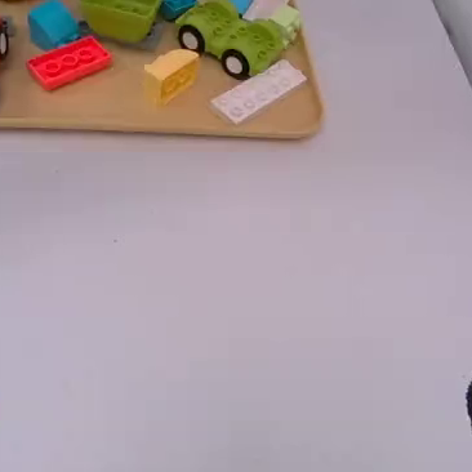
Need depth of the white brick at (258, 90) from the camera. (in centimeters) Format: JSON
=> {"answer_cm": 45.0}
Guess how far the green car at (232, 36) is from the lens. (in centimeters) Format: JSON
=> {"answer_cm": 46.6}
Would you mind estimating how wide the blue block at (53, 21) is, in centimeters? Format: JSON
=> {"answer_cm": 3.8}
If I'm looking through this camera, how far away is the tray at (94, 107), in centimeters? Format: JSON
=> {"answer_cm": 42.0}
